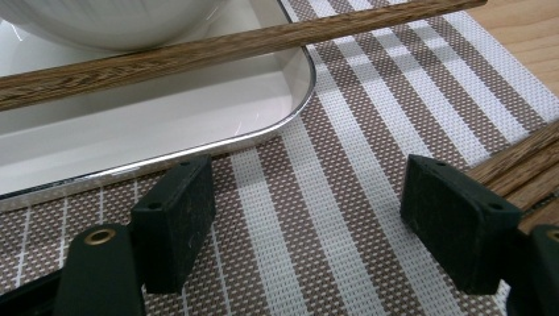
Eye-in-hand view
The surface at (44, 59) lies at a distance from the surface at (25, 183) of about 2.8 in.
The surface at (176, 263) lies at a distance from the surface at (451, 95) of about 5.3 in.
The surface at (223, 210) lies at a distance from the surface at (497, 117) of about 4.9 in.
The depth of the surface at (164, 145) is 4.6 in.
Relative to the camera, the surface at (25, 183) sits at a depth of 4.3 in.
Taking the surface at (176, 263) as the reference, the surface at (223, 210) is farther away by 1.5 in.
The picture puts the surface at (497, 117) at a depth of 4.9 in.
